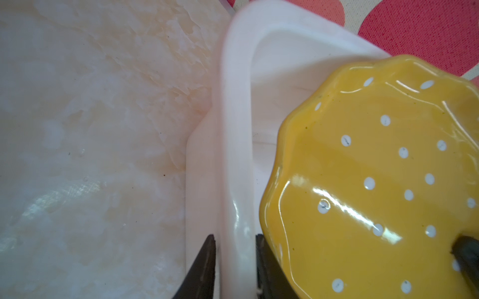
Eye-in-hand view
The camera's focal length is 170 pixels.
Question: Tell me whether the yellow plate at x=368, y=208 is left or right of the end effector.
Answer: Easy: right.

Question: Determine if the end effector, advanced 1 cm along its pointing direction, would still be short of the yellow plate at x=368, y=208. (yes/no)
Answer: Yes

